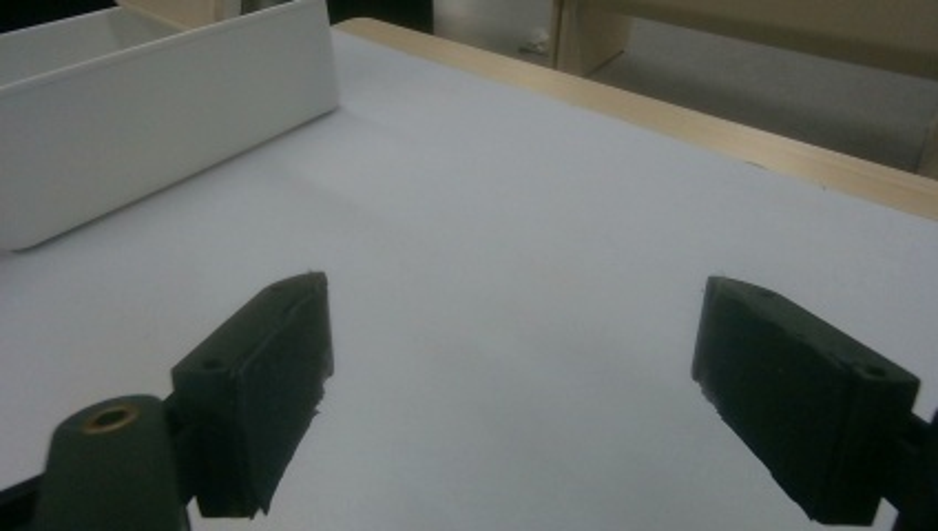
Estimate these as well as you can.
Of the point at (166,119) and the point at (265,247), the point at (166,119) is higher.
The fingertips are 11.3 cm off the tabletop.
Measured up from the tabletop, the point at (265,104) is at 3.2 cm.
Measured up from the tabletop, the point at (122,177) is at 2.4 cm.
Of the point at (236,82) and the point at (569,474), the point at (236,82) is higher.
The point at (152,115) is 5.5 cm above the tabletop.
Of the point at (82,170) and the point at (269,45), the point at (82,170) is lower.
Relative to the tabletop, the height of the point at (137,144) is 4.1 cm.
